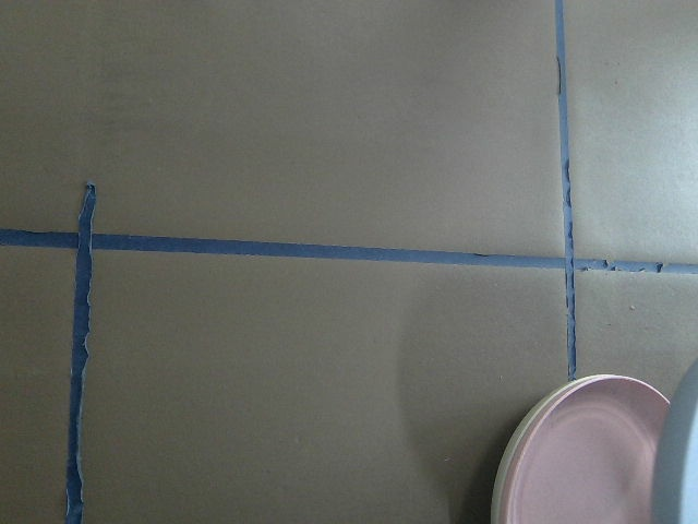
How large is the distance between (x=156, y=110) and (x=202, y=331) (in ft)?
0.502

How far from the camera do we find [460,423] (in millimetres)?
417

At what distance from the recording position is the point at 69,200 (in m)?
0.321

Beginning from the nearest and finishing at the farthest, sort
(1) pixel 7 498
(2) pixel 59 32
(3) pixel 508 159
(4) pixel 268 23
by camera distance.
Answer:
(1) pixel 7 498, (2) pixel 59 32, (4) pixel 268 23, (3) pixel 508 159

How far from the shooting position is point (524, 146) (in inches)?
18.27

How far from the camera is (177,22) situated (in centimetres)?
35.4

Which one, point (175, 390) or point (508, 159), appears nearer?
point (175, 390)

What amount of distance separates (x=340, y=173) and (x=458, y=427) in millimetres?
227

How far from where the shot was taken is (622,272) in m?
0.501

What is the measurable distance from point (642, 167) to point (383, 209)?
304 millimetres

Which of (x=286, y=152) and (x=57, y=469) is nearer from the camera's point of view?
(x=57, y=469)

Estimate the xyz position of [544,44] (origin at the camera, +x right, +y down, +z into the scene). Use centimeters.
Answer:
(18.6, -21.0, 48.3)

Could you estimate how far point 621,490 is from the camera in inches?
18.05

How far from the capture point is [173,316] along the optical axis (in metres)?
0.340

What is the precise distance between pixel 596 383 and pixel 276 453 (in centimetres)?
27.7

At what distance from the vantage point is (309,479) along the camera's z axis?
0.366 meters

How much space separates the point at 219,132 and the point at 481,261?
0.780 feet

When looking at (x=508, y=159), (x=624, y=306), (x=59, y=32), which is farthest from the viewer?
(x=624, y=306)

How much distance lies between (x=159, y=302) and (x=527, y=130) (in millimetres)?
351

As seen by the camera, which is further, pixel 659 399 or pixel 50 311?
pixel 659 399

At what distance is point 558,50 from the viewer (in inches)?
19.26

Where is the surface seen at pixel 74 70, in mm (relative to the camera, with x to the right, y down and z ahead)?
(-178, -126, 327)

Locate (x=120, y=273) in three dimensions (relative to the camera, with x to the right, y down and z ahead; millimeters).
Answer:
(-149, 5, 329)
